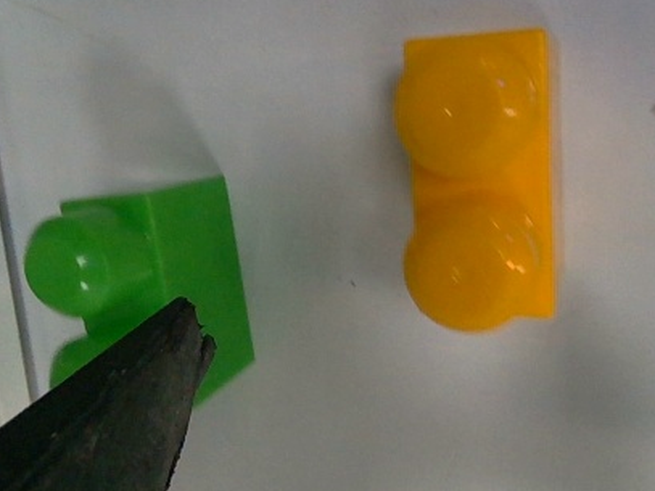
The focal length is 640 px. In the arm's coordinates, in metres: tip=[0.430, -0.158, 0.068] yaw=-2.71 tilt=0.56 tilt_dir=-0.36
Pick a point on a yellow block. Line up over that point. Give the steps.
Yellow block: pixel (473, 94)
Where the gripper would land: (512, 274)
Offset right in the image ≈ -0.009 m
Offset up in the image ≈ 0.036 m
Image right, in the arm's axes = (cos(yaw), sin(yaw)) = (cos(-2.71), sin(-2.71)) = (-0.908, -0.418)
Image up, in the arm's axes = (-sin(yaw), cos(yaw)) = (0.418, -0.908)
Move = offset right × image right + offset up × image up = -0.009 × (-0.908, -0.418) + 0.036 × (0.418, -0.908) = (0.023, -0.029) m
New position = tip + move = (0.430, -0.158) + (0.023, -0.029) = (0.453, -0.187) m
Length of the move = √(0.023² + (-0.029)²) = 0.037 m
Lined up already (within 0.02 m)? 0.037 ≥ 0.02, so no
